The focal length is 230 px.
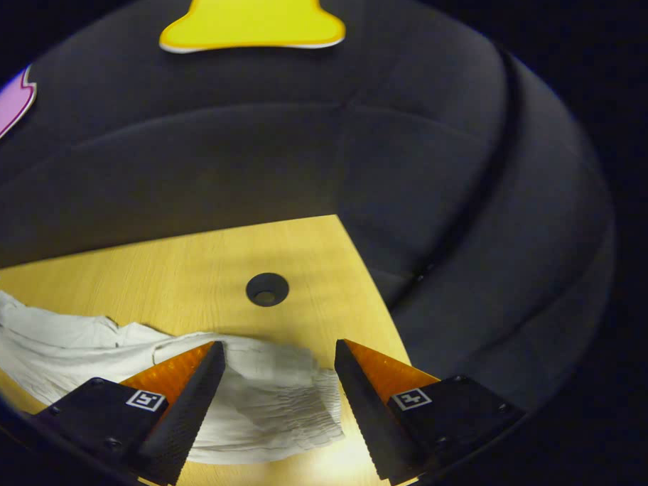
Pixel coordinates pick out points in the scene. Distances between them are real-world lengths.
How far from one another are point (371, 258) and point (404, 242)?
0.255 feet

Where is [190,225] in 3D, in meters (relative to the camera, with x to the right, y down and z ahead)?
(-0.194, -0.031, 0.292)

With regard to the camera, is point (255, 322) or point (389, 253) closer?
point (255, 322)

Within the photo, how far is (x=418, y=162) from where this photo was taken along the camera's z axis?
0.925 feet

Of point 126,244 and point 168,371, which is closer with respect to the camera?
point 168,371

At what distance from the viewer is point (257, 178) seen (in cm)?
24.7

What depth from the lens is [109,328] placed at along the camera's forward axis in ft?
0.515

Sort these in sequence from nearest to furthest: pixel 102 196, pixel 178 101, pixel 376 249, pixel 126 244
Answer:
1. pixel 178 101
2. pixel 102 196
3. pixel 126 244
4. pixel 376 249

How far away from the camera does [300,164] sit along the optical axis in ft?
0.801

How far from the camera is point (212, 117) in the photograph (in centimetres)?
15.6

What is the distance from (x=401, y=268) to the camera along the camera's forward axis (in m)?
0.478

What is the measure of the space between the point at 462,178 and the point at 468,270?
197 millimetres

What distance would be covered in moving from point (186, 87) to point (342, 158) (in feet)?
0.614

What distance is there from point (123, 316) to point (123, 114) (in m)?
0.268

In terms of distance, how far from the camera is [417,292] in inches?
18.12

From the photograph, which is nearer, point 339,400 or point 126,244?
point 339,400

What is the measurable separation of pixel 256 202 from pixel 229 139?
4.56 inches

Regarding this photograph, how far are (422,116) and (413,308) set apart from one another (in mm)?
419

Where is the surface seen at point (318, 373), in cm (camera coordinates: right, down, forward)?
(0.2, 13.6, 18.0)

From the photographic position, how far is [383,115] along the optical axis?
20.3 centimetres

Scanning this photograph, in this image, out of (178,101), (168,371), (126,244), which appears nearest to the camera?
(168,371)

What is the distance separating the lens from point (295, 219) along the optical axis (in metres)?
0.367

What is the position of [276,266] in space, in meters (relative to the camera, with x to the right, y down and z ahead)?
(-0.063, 0.036, 0.293)
